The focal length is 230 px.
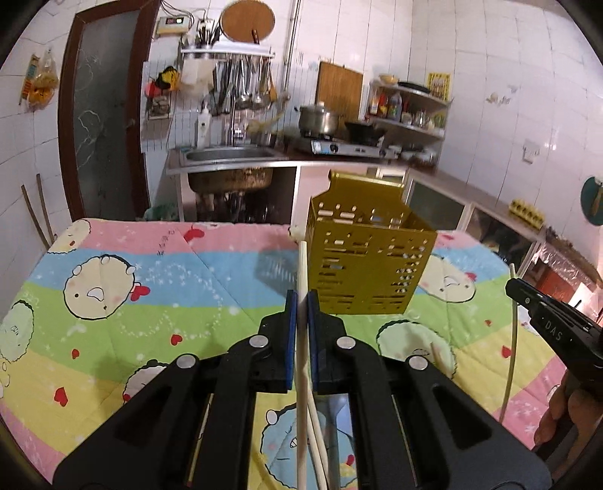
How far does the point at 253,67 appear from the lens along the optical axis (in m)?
1.163

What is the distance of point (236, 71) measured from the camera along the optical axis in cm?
109.8

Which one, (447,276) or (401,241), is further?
(447,276)

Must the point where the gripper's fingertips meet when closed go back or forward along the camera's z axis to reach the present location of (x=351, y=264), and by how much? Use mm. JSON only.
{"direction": "forward", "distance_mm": 126}

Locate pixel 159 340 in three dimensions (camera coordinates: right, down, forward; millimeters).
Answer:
(-162, 115, 211)

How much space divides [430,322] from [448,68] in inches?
91.58

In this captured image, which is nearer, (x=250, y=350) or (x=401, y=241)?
(x=250, y=350)

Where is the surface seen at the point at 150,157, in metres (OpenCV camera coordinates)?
(-0.953, -0.522, 1.176)

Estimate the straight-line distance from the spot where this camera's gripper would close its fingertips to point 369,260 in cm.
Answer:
14.6

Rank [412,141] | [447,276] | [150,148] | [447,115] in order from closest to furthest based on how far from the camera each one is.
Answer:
[447,276] → [150,148] → [447,115] → [412,141]

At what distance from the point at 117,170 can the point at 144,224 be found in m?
1.182

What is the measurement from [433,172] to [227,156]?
58.81 inches

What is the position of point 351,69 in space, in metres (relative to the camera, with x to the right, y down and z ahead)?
(0.413, -1.400, 1.506)

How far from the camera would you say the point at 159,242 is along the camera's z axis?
365 mm

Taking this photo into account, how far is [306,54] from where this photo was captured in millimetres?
1284

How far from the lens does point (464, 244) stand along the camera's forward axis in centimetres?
48.6

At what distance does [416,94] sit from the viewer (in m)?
1.515

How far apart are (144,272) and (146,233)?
0.121 metres

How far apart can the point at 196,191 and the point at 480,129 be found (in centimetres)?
213.4

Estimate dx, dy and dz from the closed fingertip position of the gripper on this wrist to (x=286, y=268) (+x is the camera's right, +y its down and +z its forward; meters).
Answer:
(-0.022, 0.009, 0.223)

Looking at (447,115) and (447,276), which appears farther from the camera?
(447,115)

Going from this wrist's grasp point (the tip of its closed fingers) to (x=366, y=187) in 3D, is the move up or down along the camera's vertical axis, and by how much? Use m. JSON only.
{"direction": "up", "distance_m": 0.104}

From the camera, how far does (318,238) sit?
24.0 centimetres

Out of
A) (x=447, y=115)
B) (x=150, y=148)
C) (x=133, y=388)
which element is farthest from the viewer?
(x=447, y=115)

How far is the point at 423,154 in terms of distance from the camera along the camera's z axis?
169.1 cm

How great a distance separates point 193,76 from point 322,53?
3.235 ft

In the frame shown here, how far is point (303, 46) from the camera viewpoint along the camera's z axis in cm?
123.8
